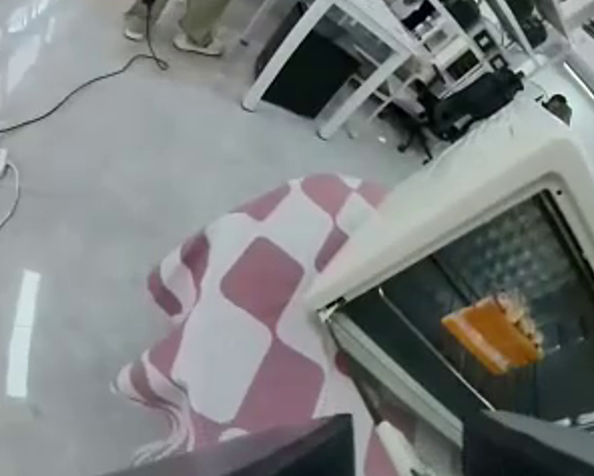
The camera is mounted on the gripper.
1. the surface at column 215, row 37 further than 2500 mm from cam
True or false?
False.
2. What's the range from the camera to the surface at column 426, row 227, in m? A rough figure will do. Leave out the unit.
0.18
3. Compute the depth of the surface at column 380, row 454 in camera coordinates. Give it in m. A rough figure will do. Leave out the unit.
0.25
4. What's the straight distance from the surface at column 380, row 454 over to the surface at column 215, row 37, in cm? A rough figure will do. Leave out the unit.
217
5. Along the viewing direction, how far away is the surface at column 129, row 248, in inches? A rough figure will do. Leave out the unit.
37
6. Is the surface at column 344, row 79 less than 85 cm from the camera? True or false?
False.
